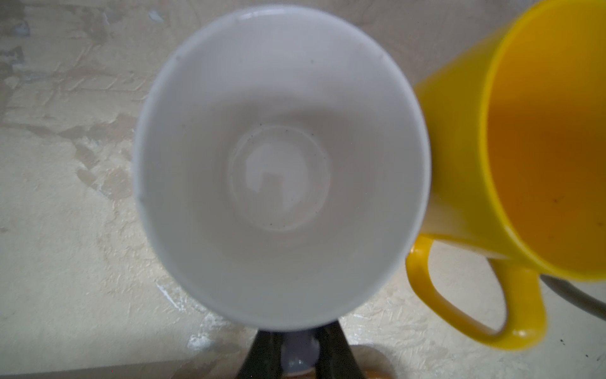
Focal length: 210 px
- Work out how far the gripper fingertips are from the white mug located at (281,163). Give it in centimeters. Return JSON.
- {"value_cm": 8.6}
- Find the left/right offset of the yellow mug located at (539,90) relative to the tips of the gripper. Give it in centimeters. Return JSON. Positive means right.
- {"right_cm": 10.9}
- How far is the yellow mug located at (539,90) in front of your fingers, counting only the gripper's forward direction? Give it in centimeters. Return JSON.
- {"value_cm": 4.0}
